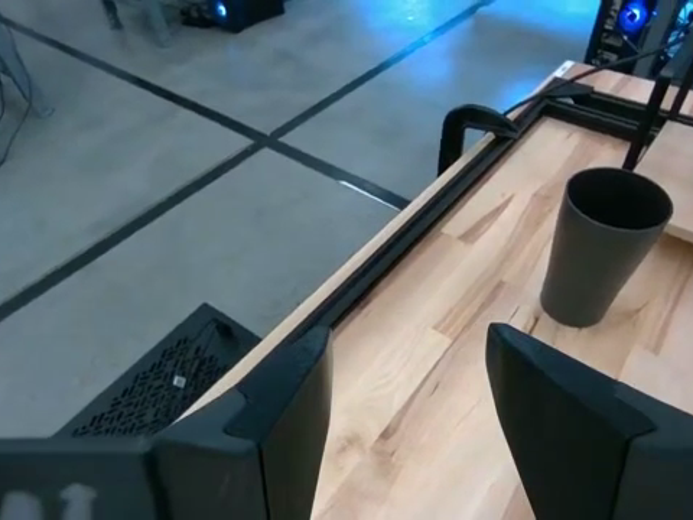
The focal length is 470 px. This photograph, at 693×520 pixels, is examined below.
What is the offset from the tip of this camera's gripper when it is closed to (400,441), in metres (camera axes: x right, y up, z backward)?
(0.029, -0.122, -0.256)

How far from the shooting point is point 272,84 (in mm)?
2653

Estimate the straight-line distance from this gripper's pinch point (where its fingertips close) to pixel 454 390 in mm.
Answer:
306

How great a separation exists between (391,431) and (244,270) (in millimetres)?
1371

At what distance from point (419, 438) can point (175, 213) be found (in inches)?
69.89

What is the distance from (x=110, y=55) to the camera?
3.097 meters

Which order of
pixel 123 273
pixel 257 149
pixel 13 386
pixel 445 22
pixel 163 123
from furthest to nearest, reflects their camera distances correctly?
pixel 445 22, pixel 163 123, pixel 257 149, pixel 123 273, pixel 13 386

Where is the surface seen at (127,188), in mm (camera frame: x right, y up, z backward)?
(-954, 312, -2075)

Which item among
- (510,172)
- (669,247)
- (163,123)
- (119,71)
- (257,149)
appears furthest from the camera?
(119,71)

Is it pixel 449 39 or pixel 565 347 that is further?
pixel 449 39

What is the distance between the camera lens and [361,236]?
175.7 cm

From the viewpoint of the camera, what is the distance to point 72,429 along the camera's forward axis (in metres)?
0.688

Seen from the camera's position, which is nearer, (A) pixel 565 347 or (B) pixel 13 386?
(A) pixel 565 347

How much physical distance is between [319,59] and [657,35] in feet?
5.841

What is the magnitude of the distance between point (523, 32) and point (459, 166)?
288.8 centimetres

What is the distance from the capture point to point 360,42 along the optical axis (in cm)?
298.2

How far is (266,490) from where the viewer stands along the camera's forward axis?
0.061 meters

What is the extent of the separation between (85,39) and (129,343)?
2752mm

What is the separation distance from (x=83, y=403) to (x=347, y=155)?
4.592 ft

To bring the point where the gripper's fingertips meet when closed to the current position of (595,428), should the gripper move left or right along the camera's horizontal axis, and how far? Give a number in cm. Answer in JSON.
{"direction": "right", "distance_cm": 2.0}

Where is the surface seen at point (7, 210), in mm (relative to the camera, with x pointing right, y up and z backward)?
(-1447, 213, -2041)

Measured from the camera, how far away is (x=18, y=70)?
2.465 meters

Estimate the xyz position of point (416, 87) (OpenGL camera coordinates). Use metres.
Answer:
(0.382, 0.936, -2.532)

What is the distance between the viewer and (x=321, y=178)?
2.020 metres

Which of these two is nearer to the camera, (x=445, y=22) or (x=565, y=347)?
(x=565, y=347)

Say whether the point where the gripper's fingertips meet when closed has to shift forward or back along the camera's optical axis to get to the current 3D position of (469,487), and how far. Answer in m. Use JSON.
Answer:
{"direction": "forward", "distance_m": 0.228}

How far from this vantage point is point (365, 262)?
0.480 metres
